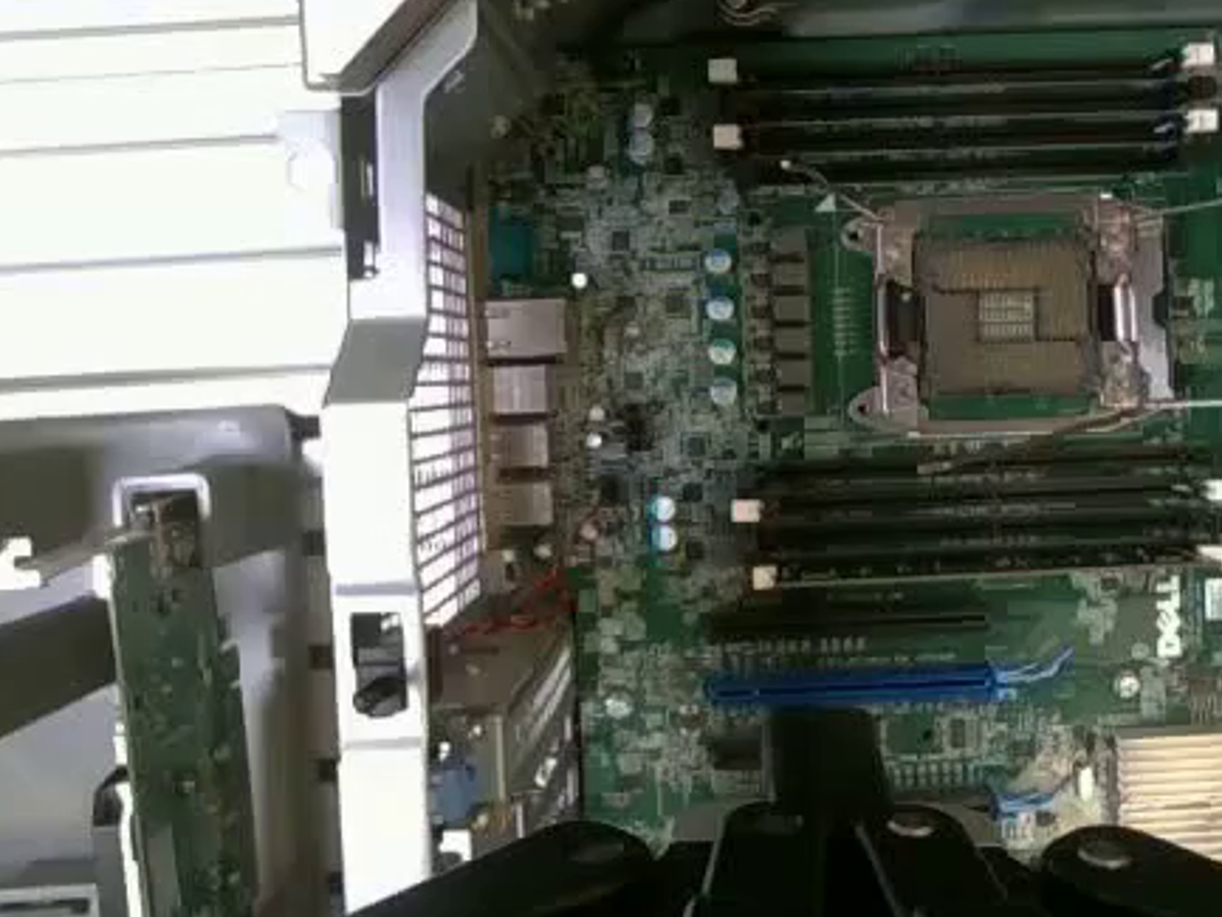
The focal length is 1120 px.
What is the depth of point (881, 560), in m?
0.352
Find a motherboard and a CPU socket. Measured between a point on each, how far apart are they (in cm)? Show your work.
Motherboard: pixel (977, 387), depth ≈ 35.2 cm
CPU socket: pixel (1014, 303), depth ≈ 35.3 cm
Gap in the image plane ≈ 2.9 cm
Depth gap = 35.3 − 35.2 = 0.1 cm
Total distance = √(gap in the image plane² + depth gap²) = √(2.9² + 0.1²) = 2.9 cm
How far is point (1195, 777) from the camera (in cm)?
35.0
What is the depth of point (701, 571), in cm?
35.6
